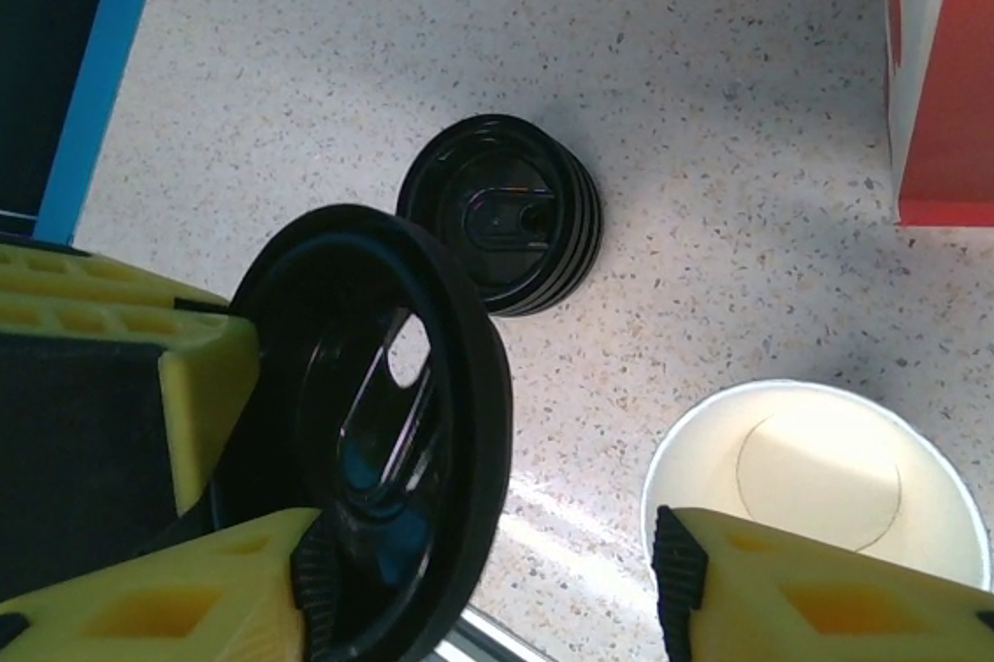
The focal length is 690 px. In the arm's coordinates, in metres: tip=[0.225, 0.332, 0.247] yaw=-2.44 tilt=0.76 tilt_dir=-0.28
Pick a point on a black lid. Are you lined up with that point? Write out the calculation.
Black lid: pixel (494, 187)
Where the gripper would land if lowered vertically: (719, 444)
Error right in the picture ≈ -0.098 m
Error up in the picture ≈ 0.115 m
Picture right, in the arm's axes = (cos(yaw), sin(yaw)) = (cos(-2.44), sin(-2.44)) = (-0.764, -0.645)
Picture up, in the arm's axes = (-sin(yaw), cos(yaw)) = (0.645, -0.764)
Move = error right × picture right + error up × picture up = -0.098 × (-0.764, -0.645) + 0.115 × (0.645, -0.764) = (0.149, -0.025) m
Target = tip + move = (0.225, 0.332) + (0.149, -0.025) = (0.374, 0.307) m
Length of the move = √(0.149² + (-0.025)²) = 0.151 m
Lined up (within 0.02 m)? 0.151 ≥ 0.02, so no
